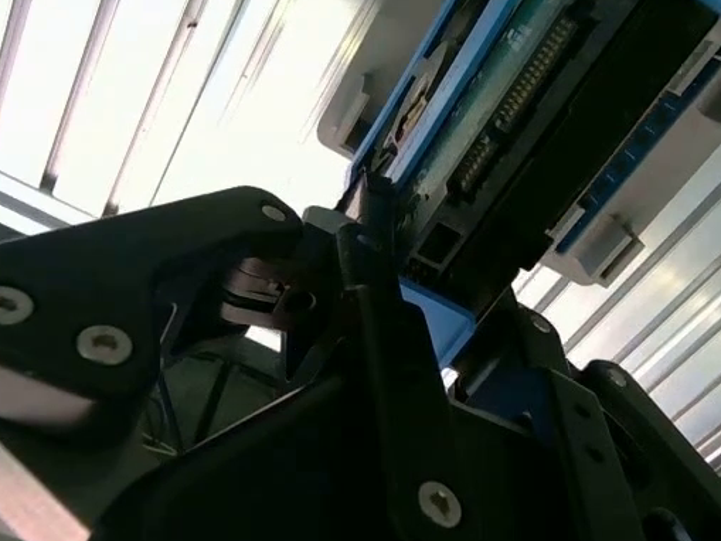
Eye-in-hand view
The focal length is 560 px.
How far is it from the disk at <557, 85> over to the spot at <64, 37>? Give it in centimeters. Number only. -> 30
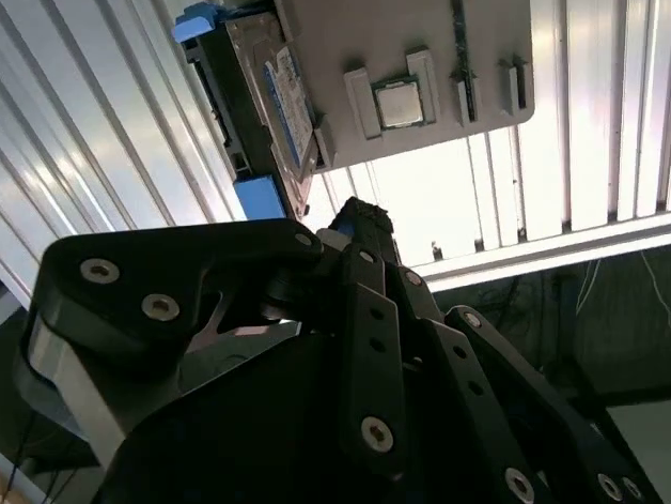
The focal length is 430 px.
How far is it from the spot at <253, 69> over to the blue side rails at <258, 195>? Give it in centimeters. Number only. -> 6
